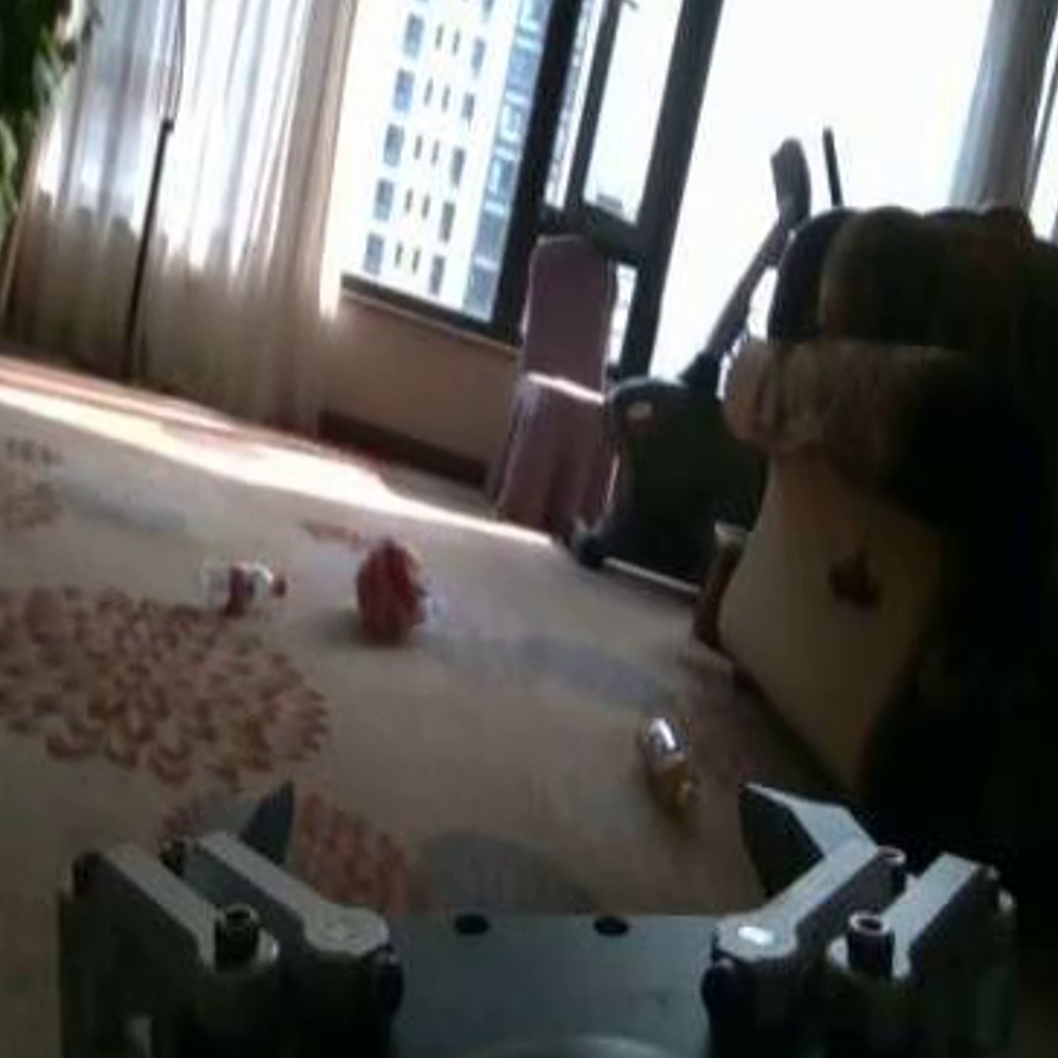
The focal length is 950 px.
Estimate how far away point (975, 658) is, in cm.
159.2
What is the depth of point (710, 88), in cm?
418.9
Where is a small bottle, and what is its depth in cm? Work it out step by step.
Location: (664, 748)
Edges: (652, 720), (683, 811)
Apparent span = √((683 − 652)² + (811 − 720)²) = 96 px
True span ≈ 16.5 cm
Depth = focal length × true span ÷ apparent span = 950 × 16.5 ÷ 96 = 163.3 cm
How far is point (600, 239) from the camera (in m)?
4.180
